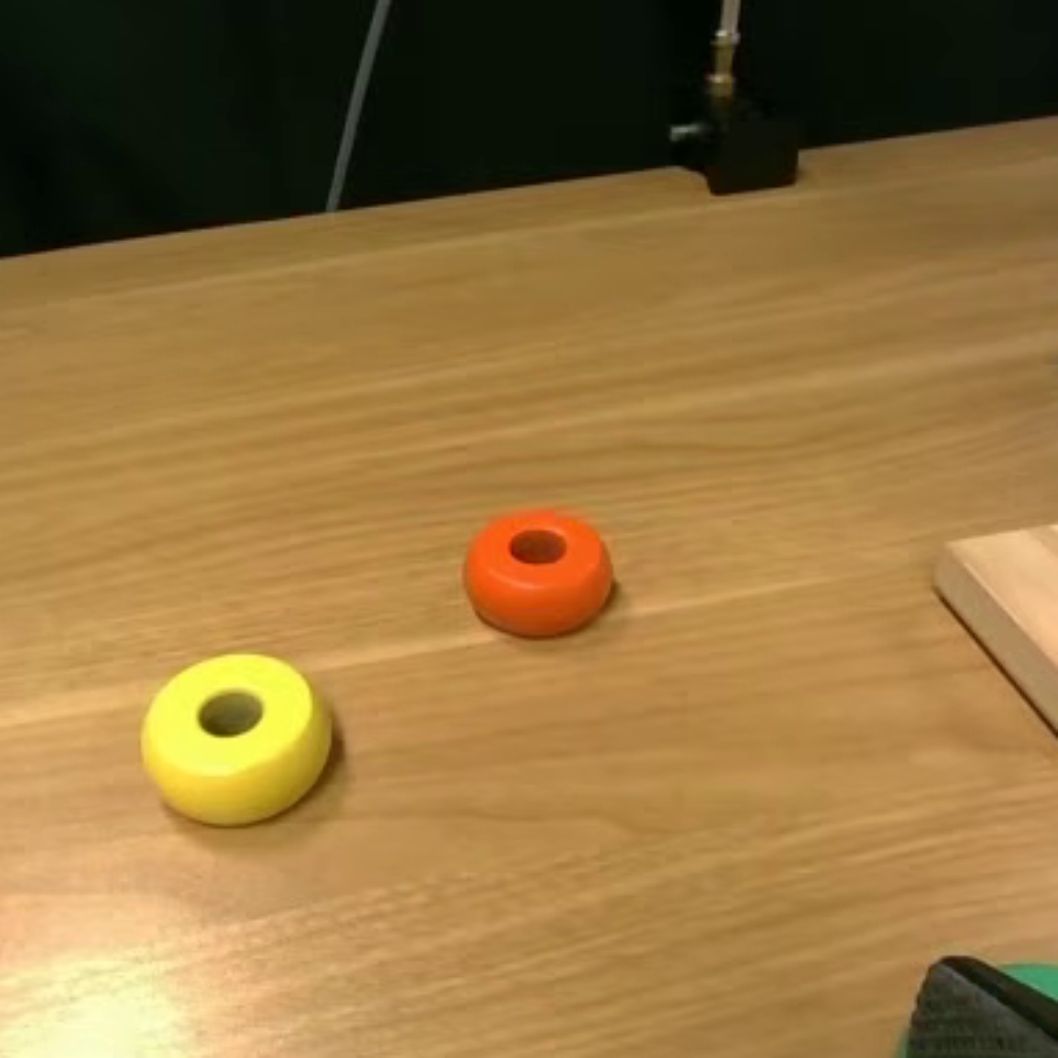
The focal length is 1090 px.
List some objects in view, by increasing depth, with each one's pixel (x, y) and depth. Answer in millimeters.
yellow ring: [230, 738], 268 mm
red-orange ring: [529, 573], 308 mm

